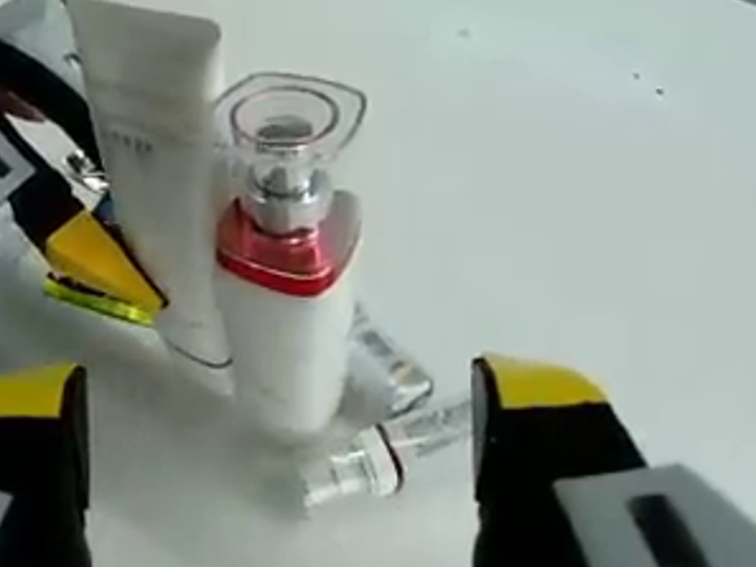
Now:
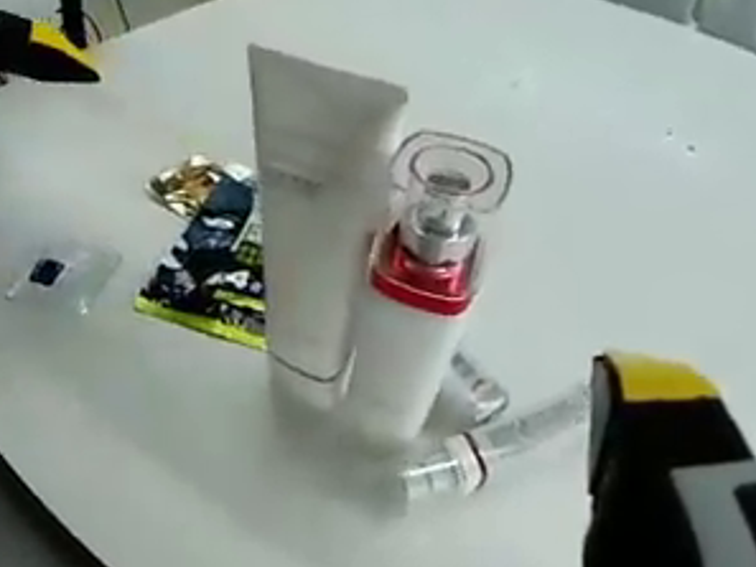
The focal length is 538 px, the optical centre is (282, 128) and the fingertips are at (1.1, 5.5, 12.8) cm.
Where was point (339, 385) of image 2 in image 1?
[231, 371]
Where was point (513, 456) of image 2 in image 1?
[436, 450]
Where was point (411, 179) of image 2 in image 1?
[233, 132]
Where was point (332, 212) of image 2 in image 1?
[169, 177]
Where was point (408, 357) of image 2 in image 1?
[275, 343]
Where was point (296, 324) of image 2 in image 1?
[170, 305]
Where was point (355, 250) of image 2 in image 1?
[202, 220]
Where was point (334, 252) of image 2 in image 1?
[183, 224]
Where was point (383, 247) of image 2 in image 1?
[225, 216]
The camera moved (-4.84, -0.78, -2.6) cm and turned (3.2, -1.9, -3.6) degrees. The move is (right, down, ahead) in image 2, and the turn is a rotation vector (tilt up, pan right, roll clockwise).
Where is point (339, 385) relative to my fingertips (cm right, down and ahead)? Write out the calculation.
Same point in image 1: (231, 371)
Lens distortion: too large to triangulate
Depth by eye ≈ 24.2 cm
Right of the camera ≈ 2.8 cm
Down from the camera ≈ 12.7 cm
Offset = (right, down, depth) - fingertips = (2.8, 12.7, 24.2) - (1.1, 5.5, 12.8) = (1.7, 7.2, 11.4) cm
Is that point where the fingertips would close? no
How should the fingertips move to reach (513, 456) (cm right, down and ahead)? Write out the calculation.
Same point in image 1: (436, 450)
Lens distortion: too large to triangulate
Depth by eye ≈ 22.0 cm
Right of the camera ≈ 11.9 cm
Down from the camera ≈ 17.0 cm
Offset = (right, down, depth) - fingertips = (11.9, 17.0, 22.0) - (1.1, 5.5, 12.8) = (10.8, 11.5, 9.2) cm
Is that point where the fingertips would close? no
